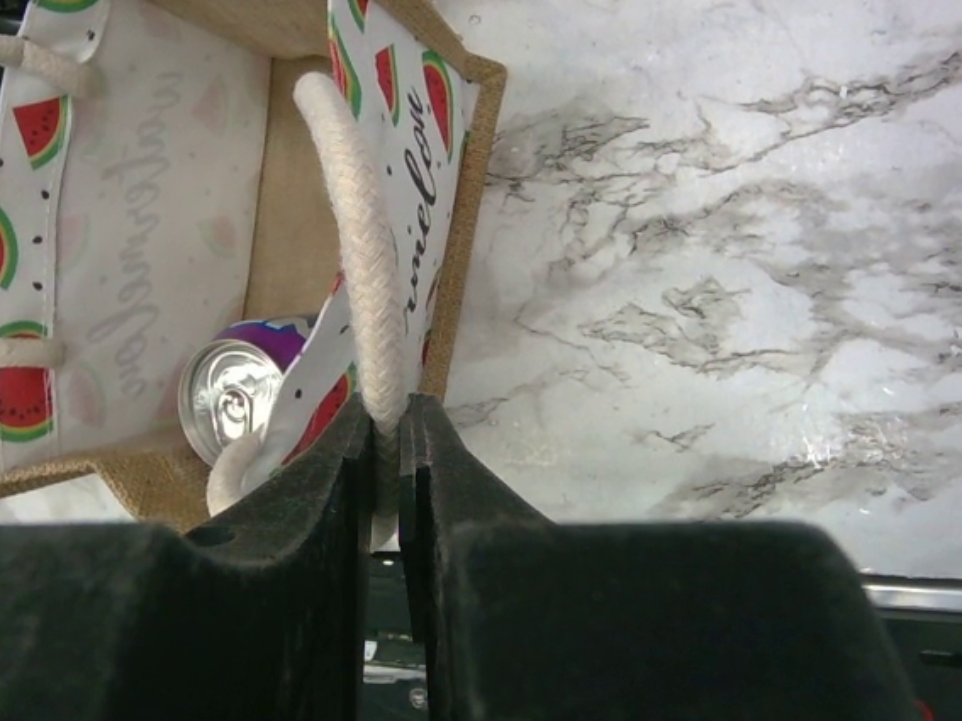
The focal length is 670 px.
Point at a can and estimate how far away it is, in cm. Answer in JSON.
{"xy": [228, 389], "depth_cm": 25.9}
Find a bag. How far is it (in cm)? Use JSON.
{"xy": [160, 214], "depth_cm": 32.1}
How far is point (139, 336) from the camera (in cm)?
31.9
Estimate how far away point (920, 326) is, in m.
0.272
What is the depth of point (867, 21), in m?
0.273
